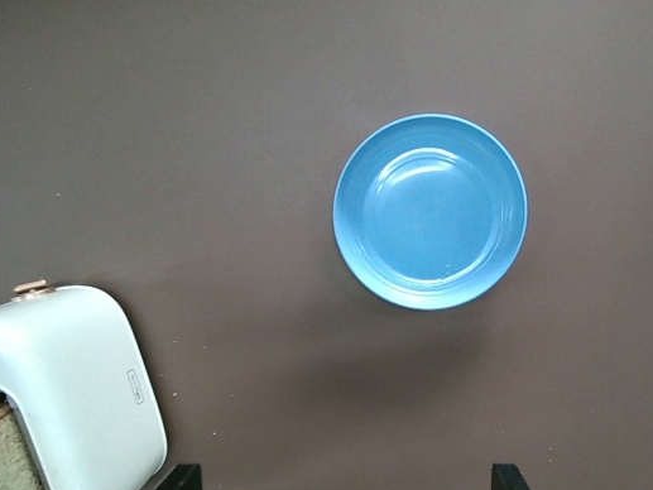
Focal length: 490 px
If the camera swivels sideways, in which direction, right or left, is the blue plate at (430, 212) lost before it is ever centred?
left
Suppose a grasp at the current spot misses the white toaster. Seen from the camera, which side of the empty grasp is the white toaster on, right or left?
left
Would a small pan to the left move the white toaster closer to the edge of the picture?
no
